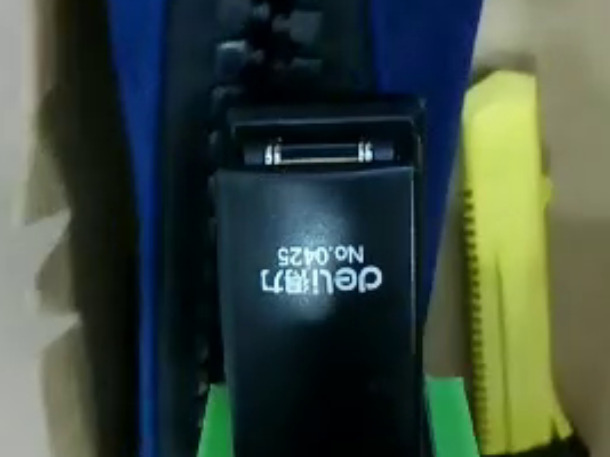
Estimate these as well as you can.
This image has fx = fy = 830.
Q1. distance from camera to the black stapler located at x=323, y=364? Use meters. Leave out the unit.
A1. 0.12

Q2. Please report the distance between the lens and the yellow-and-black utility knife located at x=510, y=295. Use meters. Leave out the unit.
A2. 0.24

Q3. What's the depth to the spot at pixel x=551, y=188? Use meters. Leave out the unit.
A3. 0.23

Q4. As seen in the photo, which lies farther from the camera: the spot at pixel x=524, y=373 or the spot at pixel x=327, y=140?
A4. spot at pixel x=524, y=373

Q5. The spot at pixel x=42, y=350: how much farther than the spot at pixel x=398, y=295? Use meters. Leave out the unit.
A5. 0.06

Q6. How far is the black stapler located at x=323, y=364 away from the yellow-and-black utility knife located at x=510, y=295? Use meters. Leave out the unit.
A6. 0.13

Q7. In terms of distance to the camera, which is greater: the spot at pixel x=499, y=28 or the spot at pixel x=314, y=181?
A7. spot at pixel x=499, y=28

